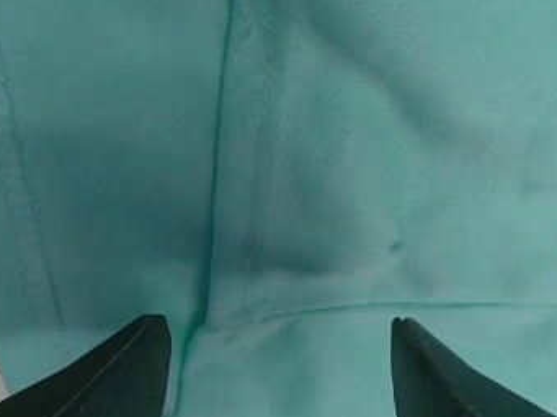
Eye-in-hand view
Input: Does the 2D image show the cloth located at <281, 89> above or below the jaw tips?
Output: The cloth located at <281, 89> appears above the jaw tips in the 2D image.
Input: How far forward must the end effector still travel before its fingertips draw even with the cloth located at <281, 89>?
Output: Close to 30 mm.
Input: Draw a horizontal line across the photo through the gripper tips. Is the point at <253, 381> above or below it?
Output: In the photo, the point at <253, 381> is below the gripper tips.
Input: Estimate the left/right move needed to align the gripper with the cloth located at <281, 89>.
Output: 2 mm right, more or less.
